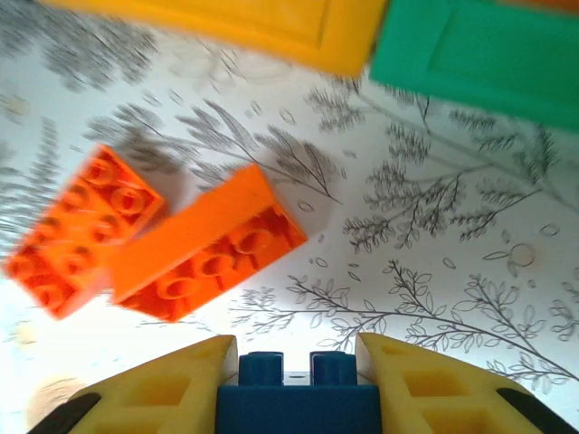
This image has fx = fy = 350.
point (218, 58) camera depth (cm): 14
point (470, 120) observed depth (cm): 14
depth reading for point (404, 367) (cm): 7
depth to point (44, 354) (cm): 15
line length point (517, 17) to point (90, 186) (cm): 14
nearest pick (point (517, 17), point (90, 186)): point (517, 17)
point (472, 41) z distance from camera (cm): 9
